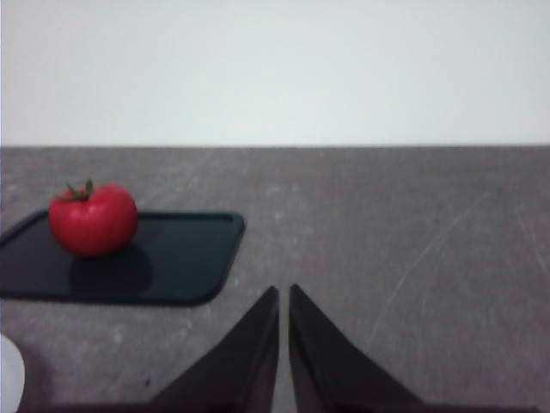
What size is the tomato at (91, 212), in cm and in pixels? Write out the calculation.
True size ~ 7.5 cm
Edge pixels: (84, 184), (103, 253)
Size in the image = sqrt((103 - 84)**2 + (253 - 184)**2) = 72 px
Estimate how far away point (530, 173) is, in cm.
56.9
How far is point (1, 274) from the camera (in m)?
0.38
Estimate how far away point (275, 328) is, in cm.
10.3
